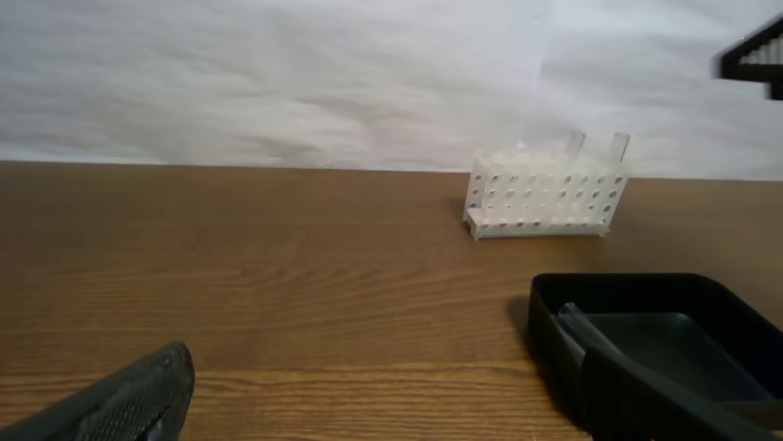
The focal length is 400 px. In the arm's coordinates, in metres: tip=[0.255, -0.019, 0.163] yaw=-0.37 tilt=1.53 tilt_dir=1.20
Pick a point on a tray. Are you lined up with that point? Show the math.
Tray: pixel (661, 349)
Going straight down, the gripper lands: below the picture
Gap right in the picture: about 0.240 m
Gap up in the picture: about 0.194 m
Picture right, in the arm's axes = (cos(yaw), sin(yaw)) = (cos(-0.37), sin(-0.37)) = (0.932, -0.362)
Picture up, in the arm's axes = (-sin(yaw), cos(yaw)) = (0.362, 0.932)
Move = gap right * picture right + gap up * picture up = 0.240 * (0.932, -0.362) + 0.194 * (0.362, 0.932) = (0.294, 0.094) m
Target = tip + move = (0.255, -0.019) + (0.294, 0.094) = (0.549, 0.075) m
Distance to move = sqrt(0.294^2 + 0.094^2) = 0.309 m
Lined up (within 0.02 m)? 0.309 >= 0.02, so no
